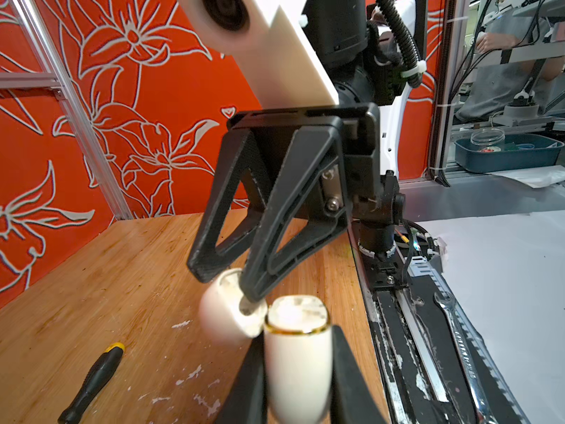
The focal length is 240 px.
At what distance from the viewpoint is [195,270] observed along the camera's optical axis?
0.114 m

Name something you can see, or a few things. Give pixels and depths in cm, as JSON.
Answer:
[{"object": "white charging case", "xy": [296, 375], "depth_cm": 6.7}]

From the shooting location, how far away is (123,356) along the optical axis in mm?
371

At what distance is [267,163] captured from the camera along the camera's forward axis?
0.504ft

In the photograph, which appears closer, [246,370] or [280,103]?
[246,370]

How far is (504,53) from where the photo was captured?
0.518 meters

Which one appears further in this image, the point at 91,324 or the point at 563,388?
the point at 91,324

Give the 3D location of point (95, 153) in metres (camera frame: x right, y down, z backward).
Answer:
(-0.571, -0.171, -0.762)

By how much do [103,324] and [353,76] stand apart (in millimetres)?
518

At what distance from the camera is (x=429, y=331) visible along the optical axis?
31.2 centimetres

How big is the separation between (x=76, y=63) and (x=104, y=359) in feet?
2.387

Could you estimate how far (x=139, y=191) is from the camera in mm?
830

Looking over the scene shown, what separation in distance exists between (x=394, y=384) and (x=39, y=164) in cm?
87.7

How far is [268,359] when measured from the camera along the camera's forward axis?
0.236 ft

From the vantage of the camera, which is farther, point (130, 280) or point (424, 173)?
point (424, 173)

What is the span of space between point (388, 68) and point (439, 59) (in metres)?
0.519

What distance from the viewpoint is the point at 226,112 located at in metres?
0.684

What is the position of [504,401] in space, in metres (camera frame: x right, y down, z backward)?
(0.227, 0.182, -0.235)
